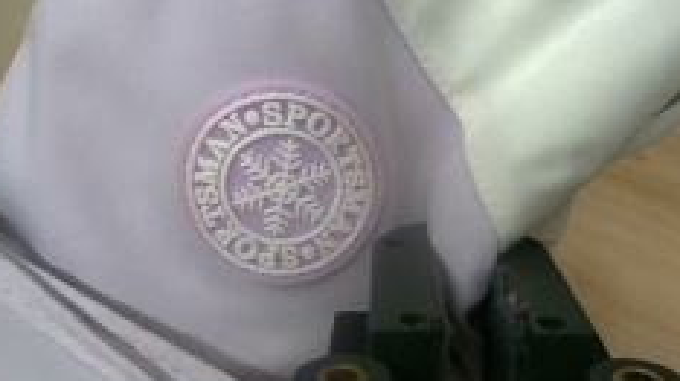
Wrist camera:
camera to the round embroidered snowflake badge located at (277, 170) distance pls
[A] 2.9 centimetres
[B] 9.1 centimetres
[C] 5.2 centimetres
B
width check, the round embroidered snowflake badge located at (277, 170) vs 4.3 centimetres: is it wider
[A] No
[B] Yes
A
